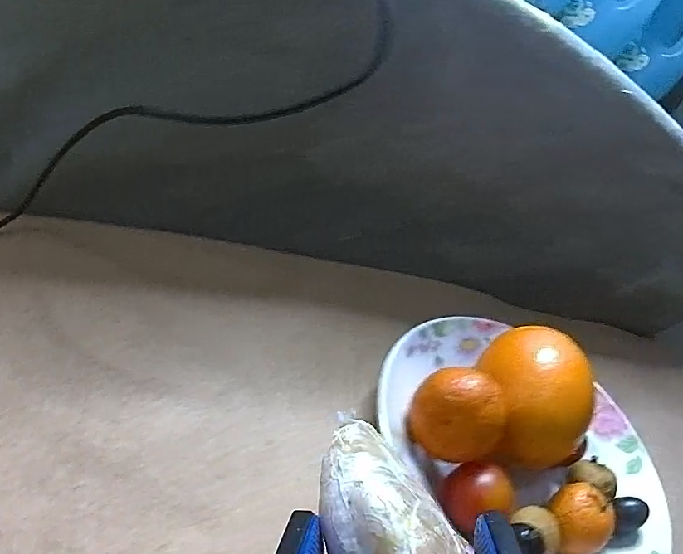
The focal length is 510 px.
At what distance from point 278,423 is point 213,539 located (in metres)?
0.06

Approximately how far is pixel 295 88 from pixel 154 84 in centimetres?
6.6

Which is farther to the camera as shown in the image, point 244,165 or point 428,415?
point 244,165

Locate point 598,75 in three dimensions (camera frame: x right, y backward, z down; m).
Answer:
(0.142, -0.256, -0.125)

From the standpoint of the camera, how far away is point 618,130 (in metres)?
0.28

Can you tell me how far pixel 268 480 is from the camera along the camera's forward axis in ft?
0.60

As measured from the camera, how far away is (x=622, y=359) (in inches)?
15.36

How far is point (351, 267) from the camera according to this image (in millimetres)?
319

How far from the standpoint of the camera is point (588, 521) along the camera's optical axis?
0.631ft

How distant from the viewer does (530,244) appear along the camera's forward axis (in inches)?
13.44

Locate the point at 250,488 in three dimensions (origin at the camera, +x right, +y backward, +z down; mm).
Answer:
(-36, -178, 78)

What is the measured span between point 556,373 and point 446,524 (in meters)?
0.13

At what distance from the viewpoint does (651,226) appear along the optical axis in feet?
1.13

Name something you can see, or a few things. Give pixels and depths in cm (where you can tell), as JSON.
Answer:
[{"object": "black cable", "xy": [384, 9]}, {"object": "grey cushion", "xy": [211, 59], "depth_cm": 21.6}]

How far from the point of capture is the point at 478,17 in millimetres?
226

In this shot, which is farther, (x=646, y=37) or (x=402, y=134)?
(x=646, y=37)

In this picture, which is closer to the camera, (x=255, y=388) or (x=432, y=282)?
(x=255, y=388)

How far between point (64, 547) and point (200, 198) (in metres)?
0.18
